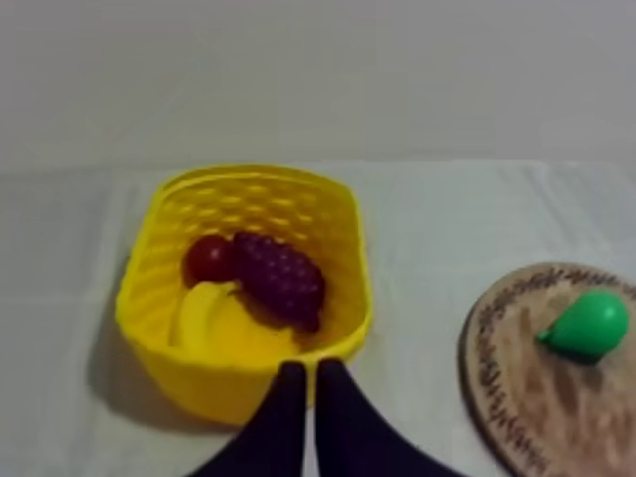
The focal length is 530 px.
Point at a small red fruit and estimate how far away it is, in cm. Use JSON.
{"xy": [206, 258], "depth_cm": 50.9}
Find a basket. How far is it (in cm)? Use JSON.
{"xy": [249, 382], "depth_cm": 35.1}
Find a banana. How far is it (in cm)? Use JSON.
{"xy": [194, 316], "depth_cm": 46.7}
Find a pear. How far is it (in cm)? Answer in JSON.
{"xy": [586, 325], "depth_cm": 46.2}
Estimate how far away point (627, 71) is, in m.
0.675
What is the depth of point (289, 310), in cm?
47.5
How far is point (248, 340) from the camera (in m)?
0.474
